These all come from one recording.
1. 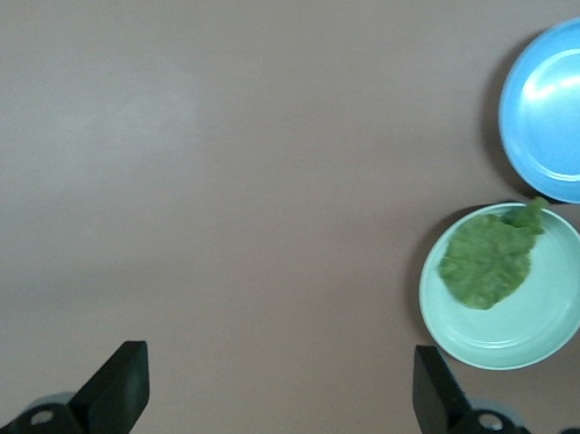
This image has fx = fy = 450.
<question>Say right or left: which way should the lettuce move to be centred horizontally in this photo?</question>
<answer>left</answer>
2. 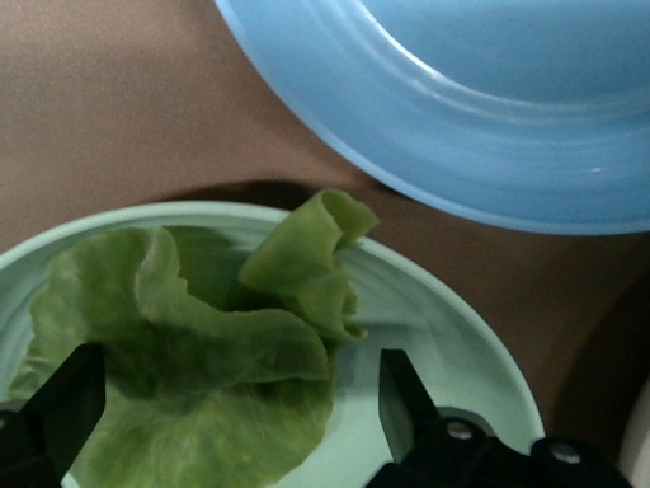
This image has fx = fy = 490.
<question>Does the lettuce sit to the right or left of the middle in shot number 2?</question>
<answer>left</answer>
